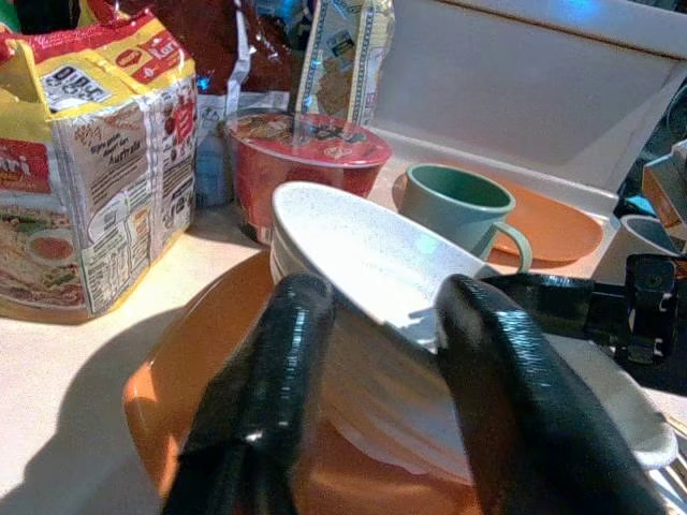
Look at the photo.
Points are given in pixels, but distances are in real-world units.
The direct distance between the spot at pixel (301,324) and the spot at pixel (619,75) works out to 595 mm.
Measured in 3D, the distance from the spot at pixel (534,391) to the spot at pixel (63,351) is 237 mm.
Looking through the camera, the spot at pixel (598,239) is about 462 mm away.
